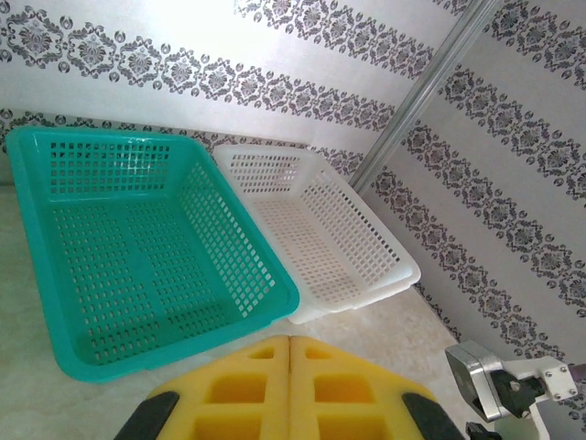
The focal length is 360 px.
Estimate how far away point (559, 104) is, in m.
0.605
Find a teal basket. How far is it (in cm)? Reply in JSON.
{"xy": [157, 270], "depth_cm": 50.5}
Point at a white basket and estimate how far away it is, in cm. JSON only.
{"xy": [344, 261], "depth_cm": 69.3}
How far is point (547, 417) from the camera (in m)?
0.638
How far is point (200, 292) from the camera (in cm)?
51.1
